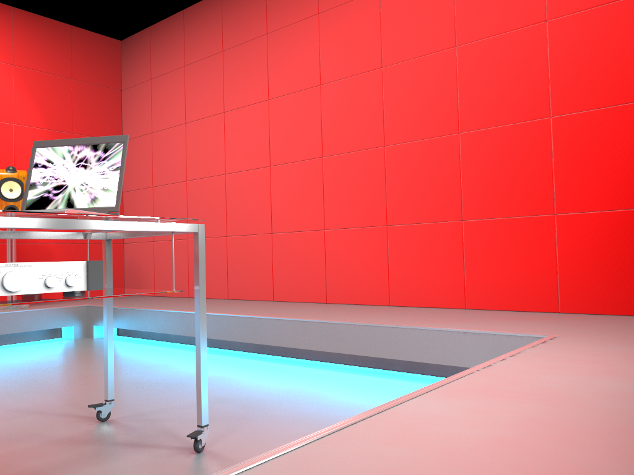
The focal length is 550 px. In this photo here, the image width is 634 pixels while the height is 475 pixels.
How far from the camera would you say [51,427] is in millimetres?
1902

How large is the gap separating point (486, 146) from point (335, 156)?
1.05 meters

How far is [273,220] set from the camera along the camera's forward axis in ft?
13.3

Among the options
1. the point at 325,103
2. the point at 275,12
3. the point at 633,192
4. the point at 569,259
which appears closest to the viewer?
the point at 633,192

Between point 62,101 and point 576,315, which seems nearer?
point 576,315

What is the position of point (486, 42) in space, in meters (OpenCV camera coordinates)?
(0.94, -1.08, 3.03)

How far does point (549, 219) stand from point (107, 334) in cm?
216

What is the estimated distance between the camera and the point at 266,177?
13.5 ft

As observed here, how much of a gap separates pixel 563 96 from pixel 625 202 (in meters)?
0.62

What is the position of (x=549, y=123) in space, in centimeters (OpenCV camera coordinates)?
(119, -58, 281)

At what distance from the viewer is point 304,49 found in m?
3.88

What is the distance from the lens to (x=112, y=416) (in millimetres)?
2020

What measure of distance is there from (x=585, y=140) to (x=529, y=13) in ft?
2.46

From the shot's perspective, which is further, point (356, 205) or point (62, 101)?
point (62, 101)

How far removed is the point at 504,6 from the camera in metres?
2.97

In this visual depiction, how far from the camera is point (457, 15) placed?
10.3 feet

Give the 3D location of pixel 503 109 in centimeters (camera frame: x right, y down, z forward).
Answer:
(101, -69, 297)

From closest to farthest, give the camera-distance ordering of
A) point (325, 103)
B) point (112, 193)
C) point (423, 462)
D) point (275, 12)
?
1. point (423, 462)
2. point (112, 193)
3. point (325, 103)
4. point (275, 12)

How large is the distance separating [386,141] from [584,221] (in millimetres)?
1263

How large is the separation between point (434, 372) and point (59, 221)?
5.97 feet

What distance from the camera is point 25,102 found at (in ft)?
15.3

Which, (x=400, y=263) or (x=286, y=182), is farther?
(x=286, y=182)

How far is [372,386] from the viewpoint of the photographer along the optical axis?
2.38 m
